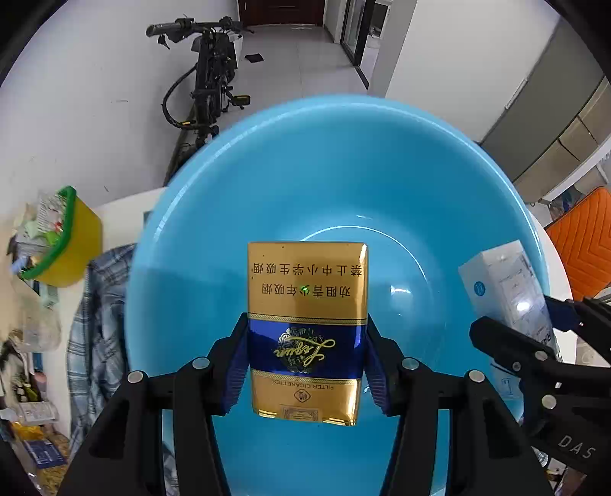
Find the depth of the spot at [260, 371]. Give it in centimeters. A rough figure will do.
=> 10
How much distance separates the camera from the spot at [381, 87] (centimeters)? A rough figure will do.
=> 111
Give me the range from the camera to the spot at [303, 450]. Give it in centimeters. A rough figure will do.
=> 14
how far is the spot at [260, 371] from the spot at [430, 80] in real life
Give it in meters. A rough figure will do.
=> 1.55
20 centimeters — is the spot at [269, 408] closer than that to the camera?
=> yes
